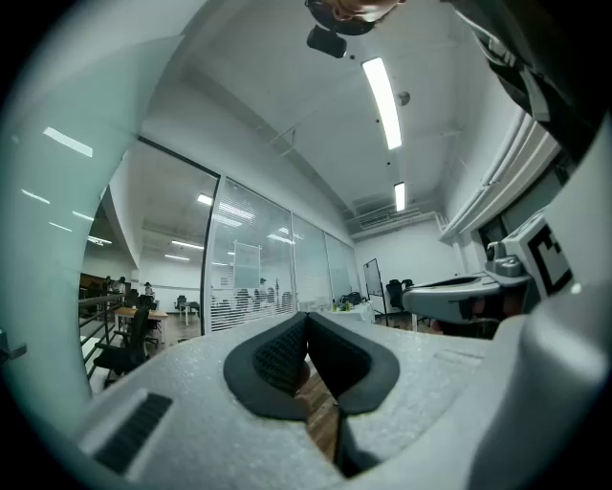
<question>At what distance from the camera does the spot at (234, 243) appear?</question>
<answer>130 cm</answer>
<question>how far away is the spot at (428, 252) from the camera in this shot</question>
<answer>353 cm</answer>
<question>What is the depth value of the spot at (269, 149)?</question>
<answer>204 cm</answer>
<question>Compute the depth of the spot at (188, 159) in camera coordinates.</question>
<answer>99 cm</answer>
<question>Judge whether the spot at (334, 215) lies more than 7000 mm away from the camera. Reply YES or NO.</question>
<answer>NO</answer>
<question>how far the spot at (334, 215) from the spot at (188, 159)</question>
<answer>332 cm</answer>
